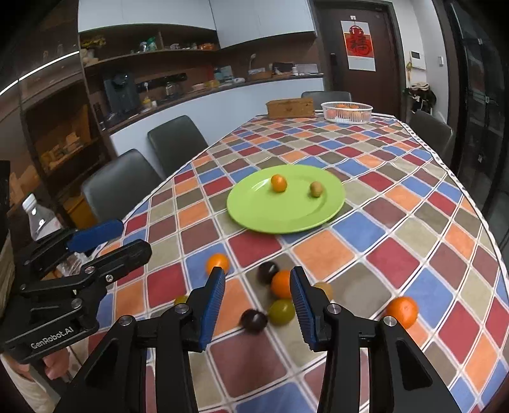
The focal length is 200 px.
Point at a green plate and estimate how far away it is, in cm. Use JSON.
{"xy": [262, 210], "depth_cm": 34.6}
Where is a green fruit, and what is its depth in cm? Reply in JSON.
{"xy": [282, 311], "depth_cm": 18.4}
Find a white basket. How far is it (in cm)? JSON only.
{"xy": [350, 112], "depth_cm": 70.1}
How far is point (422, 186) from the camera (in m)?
0.32
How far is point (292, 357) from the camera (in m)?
0.16
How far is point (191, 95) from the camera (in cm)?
126.1
